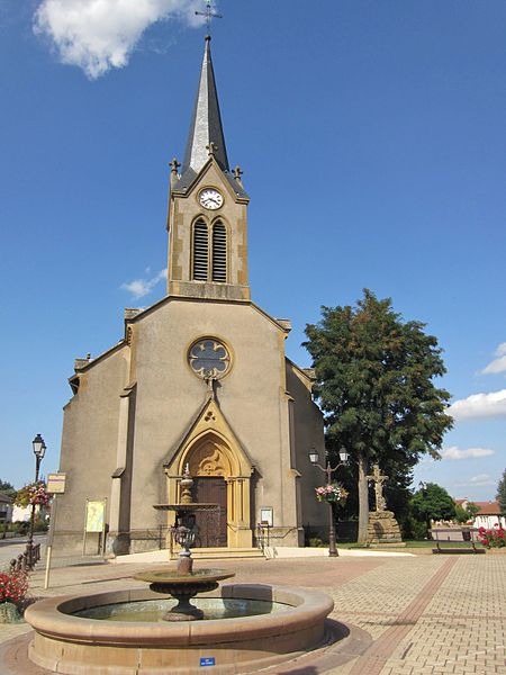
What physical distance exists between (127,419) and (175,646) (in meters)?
19.3

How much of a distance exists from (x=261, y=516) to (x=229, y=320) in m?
9.92

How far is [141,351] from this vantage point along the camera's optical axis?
88.1 feet

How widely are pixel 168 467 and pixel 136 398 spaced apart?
11.6 feet

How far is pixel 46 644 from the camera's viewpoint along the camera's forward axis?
7203 mm

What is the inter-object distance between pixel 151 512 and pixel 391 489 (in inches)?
833

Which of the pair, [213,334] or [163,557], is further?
[213,334]

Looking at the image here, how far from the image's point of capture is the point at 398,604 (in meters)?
11.4

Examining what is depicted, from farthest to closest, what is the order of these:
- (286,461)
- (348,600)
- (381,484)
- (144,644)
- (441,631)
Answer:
(381,484) → (286,461) → (348,600) → (441,631) → (144,644)

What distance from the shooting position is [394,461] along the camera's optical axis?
35.5 meters

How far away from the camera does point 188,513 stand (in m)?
10.6

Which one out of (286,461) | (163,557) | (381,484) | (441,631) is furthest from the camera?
(381,484)

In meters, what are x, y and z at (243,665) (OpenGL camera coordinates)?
(-0.12, -3.99, -6.75)

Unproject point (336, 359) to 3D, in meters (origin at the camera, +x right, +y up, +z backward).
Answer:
(5.20, -1.36, -34.41)

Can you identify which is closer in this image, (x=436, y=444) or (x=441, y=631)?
(x=441, y=631)

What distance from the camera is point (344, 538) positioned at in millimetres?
37094

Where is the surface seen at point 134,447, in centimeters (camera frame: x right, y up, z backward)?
(-538, -497, -2514)

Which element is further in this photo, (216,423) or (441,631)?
(216,423)

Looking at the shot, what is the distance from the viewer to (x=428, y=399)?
34188 millimetres

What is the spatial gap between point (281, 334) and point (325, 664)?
2275 centimetres

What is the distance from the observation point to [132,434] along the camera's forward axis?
25281 millimetres

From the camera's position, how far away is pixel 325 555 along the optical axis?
23.8 metres

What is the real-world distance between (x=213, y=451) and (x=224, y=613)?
639 inches
